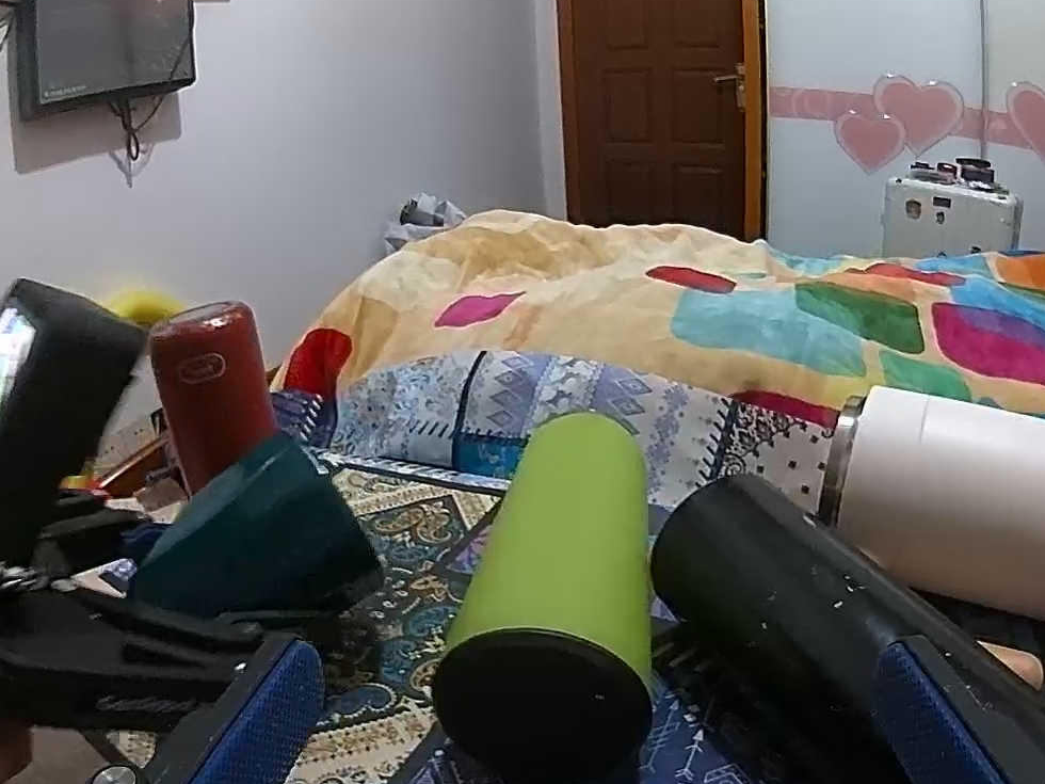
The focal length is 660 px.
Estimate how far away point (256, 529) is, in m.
0.20
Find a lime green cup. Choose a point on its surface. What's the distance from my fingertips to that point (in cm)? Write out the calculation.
Where the fingertips would meet: at (601, 643), depth ~ 12.9 cm
Lime green cup: at (540, 689), depth ~ 17.1 cm
Ahead = object depth - fingertip depth = 17.1 - 12.9 = 4.2 cm
Right of the fingertips ~ -1.6 cm
Down from the fingertips ~ 2.5 cm
Total distance = sqrt(ahead**2 + right**2 + down**2) = sqrt(4.2**2 + (-1.6)**2 + 2.5**2) = 5.1 cm
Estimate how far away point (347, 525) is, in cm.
21.1
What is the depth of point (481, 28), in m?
2.06
